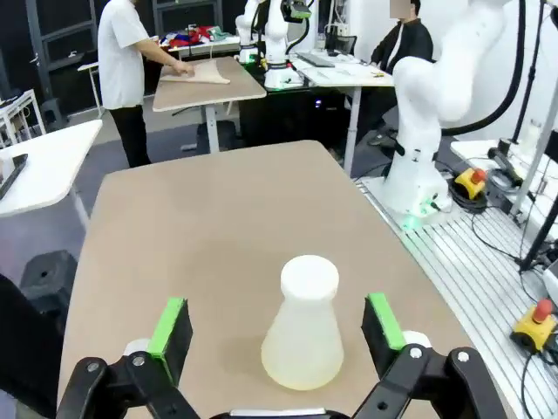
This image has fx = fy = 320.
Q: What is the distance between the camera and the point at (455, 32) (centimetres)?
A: Roughly 54.5cm from the viewpoint.
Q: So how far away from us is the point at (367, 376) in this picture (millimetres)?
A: Depth: 357mm.
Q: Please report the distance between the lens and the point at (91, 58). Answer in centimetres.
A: Around 332.4cm.
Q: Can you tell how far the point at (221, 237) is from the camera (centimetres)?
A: 56.6cm.
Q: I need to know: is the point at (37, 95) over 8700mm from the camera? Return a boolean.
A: false
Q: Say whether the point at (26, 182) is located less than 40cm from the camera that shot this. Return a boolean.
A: false
